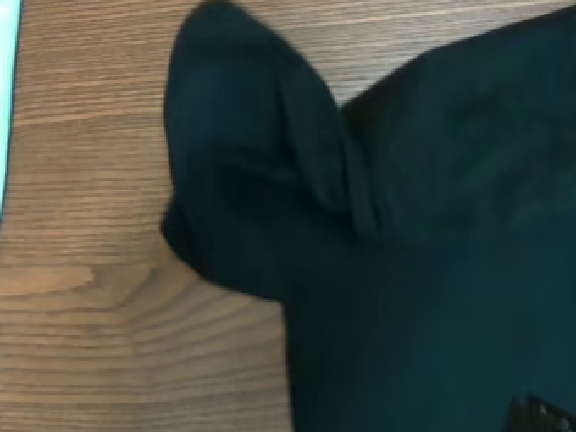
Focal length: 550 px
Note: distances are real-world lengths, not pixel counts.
1. Measure how far the point at x=7, y=112 and the point at x=126, y=105 are from each other.
7.4 centimeters
2. Please determine how far apart the point at x=229, y=293 and the point at x=180, y=43 are.
14.7 centimeters
3. Tell me how far into the scene the point at x=92, y=414 sits, measured from the camera.
32.1 centimeters
4. how far away is the point at x=229, y=293 from the camera in this shot
31.5 centimeters
5. Can you tell how far the point at x=209, y=383 is from the camera?
31.6 centimeters
